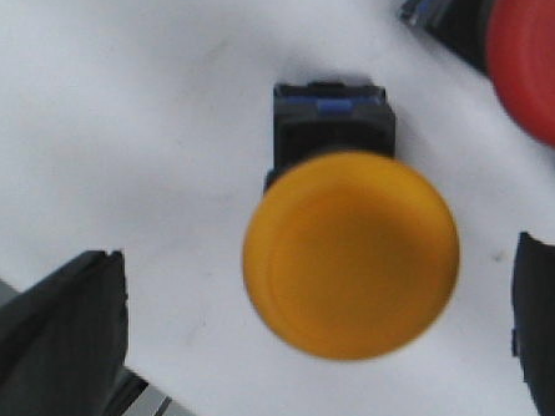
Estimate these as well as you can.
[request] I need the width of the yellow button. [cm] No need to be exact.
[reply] about 4 cm
